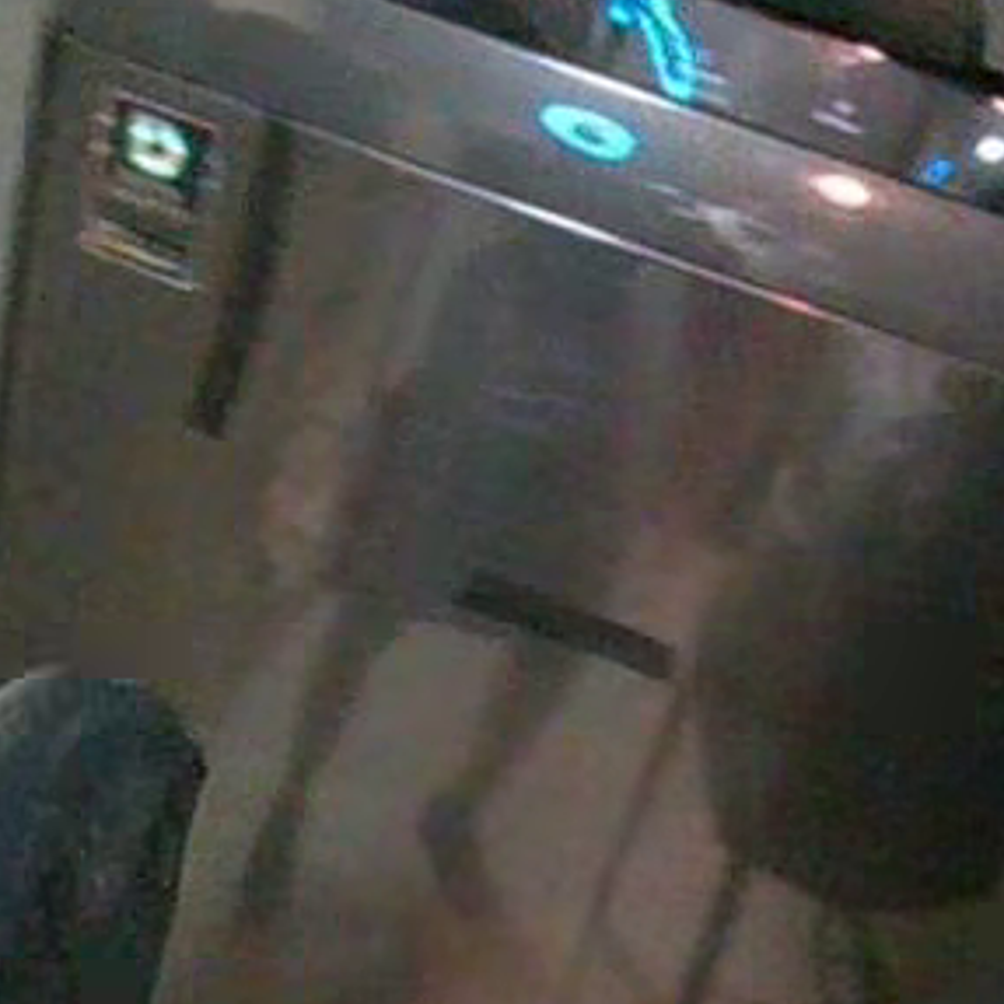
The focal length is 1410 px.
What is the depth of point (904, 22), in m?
0.740
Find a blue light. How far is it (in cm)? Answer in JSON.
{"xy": [585, 134], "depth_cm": 46.7}
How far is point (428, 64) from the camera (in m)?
0.465
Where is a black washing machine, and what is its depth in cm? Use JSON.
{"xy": [655, 362], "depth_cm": 49.1}
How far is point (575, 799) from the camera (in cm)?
57.3
